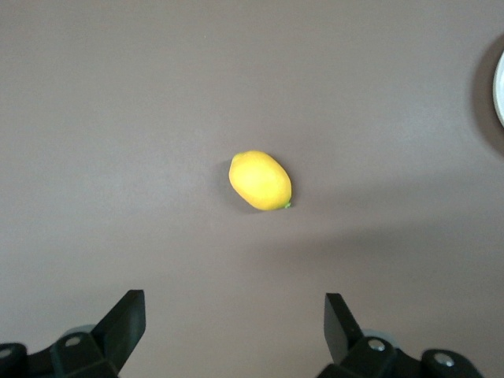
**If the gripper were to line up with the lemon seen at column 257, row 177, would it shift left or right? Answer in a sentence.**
Measured against the claw, the lemon seen at column 257, row 177 lies right.

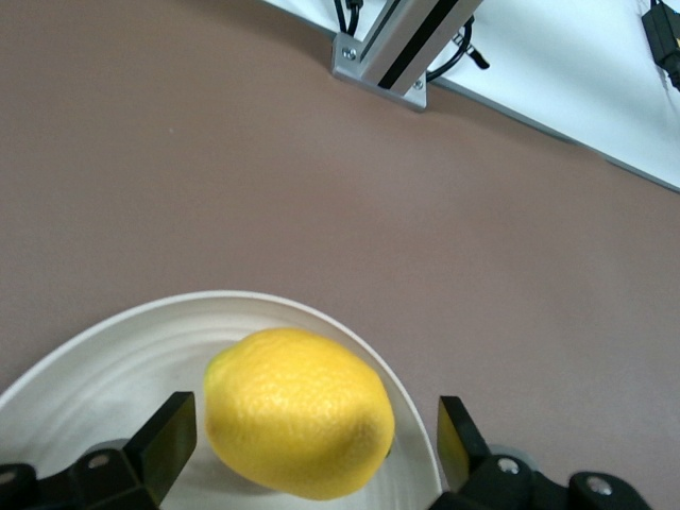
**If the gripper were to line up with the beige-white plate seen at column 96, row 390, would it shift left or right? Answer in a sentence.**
Measured against the claw, the beige-white plate seen at column 96, row 390 lies left.

